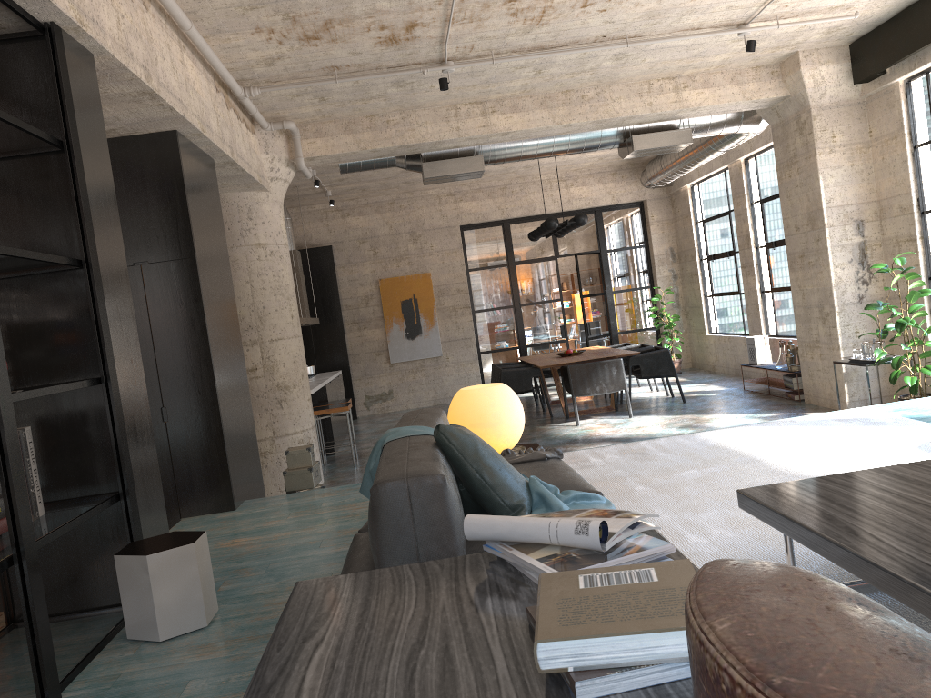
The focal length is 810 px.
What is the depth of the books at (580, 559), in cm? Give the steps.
Endpoints: (492, 554), (671, 544)
Physical span ≈ 36.7 cm
Span in the image = √((671 − 492)² + (554 − 544)²) = 179 px
Depth = focal length × physical span / span in the image = 810 × 36.7 / 179 = 166.1 cm
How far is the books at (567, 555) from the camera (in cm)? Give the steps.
Endpoints: (499, 556), (675, 547)
Physical span ≈ 35.7 cm
Span in the image = √((675 − 499)² + (556 − 547)²) = 176 px
Depth = focal length × physical span / span in the image = 810 × 35.7 / 176 = 164.3 cm
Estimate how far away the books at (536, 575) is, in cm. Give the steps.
Endpoints: (509, 563), (672, 559)
Physical span ≈ 33.2 cm
Span in the image = √((672 − 509)² + (563 − 559)²) = 163 px
Depth = focal length × physical span / span in the image = 810 × 33.2 / 163 = 165.0 cm
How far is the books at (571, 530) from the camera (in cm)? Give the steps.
Endpoints: (464, 516), (657, 516)
Physical span ≈ 40.8 cm
Span in the image = 657 − 464 = 193 px
Depth = focal length × physical span / span in the image = 810 × 40.8 / 193 = 171.2 cm
